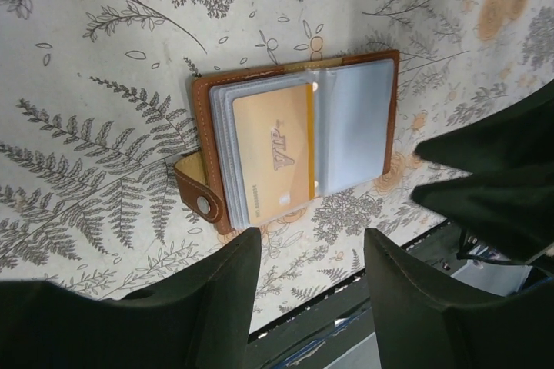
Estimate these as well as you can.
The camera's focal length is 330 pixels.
<question>How far are the fingers' ends from the card holder at <298, 147> in centimetres? Return JSON.</question>
<answer>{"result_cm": 8.3}</answer>
